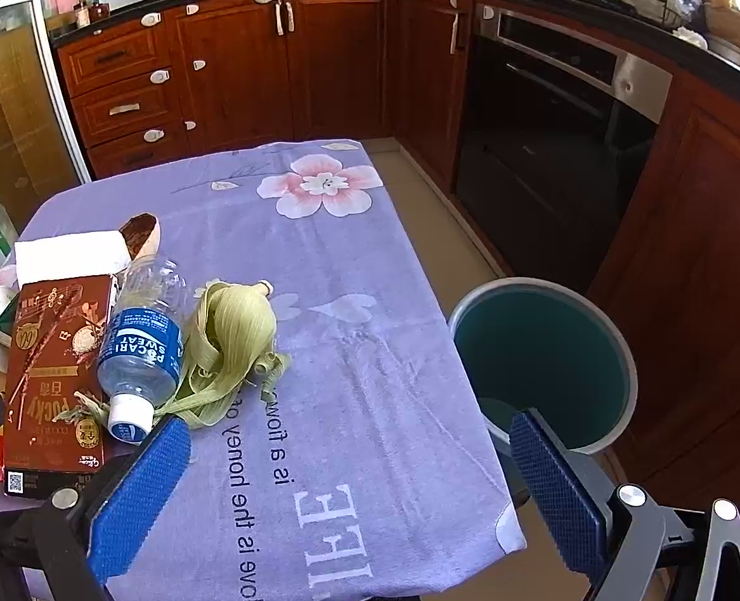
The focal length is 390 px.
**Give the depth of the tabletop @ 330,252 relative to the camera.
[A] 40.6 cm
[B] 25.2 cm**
[A]

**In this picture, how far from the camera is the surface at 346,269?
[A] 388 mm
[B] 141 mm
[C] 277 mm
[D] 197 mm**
[A]

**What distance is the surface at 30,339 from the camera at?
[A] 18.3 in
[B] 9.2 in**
[B]

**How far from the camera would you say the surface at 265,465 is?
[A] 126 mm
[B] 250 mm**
[B]

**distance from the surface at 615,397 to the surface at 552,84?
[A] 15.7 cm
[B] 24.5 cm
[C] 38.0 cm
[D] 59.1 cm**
[D]

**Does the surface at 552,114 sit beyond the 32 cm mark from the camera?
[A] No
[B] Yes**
[B]

